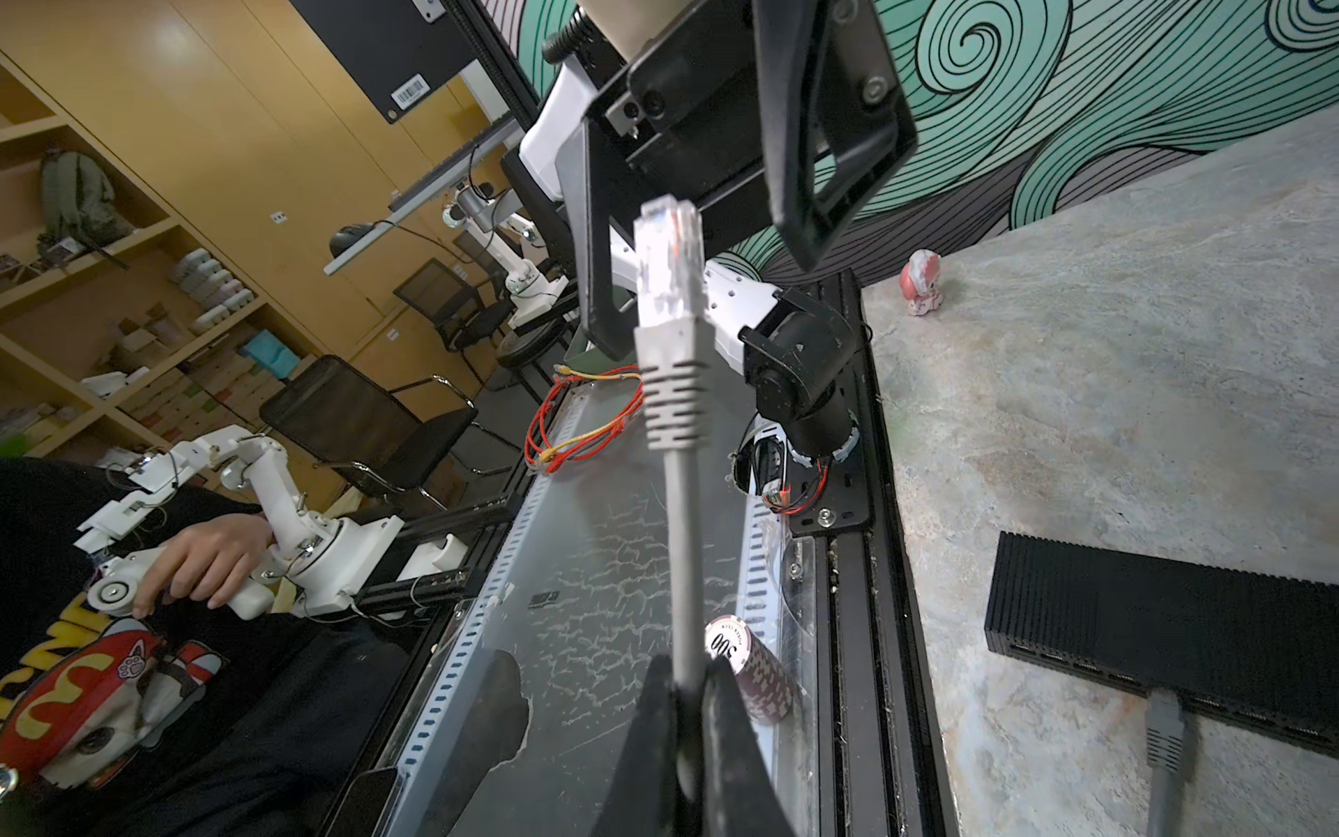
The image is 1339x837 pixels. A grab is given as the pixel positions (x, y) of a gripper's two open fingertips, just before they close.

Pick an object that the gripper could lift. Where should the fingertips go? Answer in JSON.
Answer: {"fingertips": [[895, 288], [953, 279]]}

